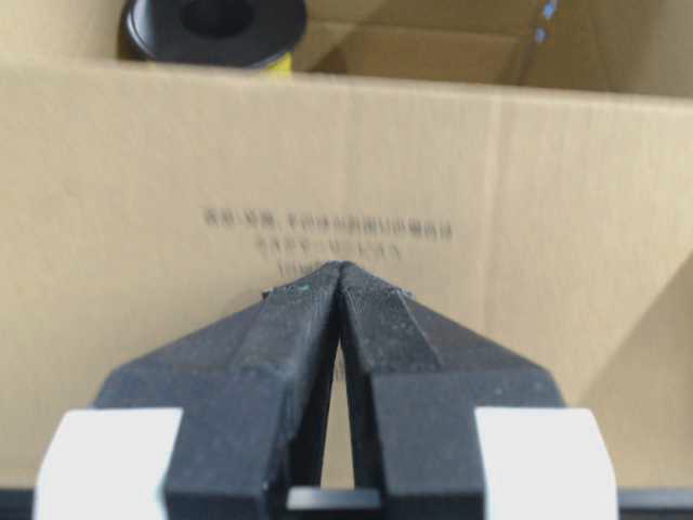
Quick one: depth of the black spool seen at (212,24)?
A) 431 mm
B) 633 mm
C) 931 mm
D) 293 mm

D)

How far is the spot at pixel (260,415) from where the picture was taken?
A) 341 mm
B) 119 mm
C) 201 mm
D) 70 mm

D)

Which of the two, the spot at pixel (121,486) or the spot at pixel (57,352), is further from the camera?
A) the spot at pixel (121,486)
B) the spot at pixel (57,352)

B)

